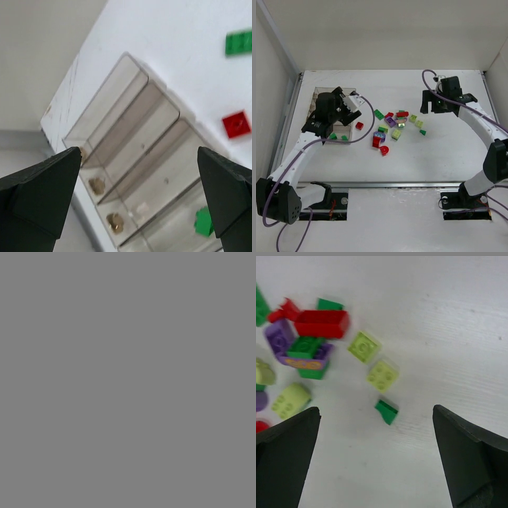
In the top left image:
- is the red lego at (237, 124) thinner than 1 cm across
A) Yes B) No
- B) No
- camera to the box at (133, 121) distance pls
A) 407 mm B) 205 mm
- A) 407 mm
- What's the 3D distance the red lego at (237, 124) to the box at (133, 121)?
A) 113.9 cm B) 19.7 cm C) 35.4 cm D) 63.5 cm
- B) 19.7 cm
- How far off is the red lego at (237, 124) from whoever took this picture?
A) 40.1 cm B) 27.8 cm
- B) 27.8 cm
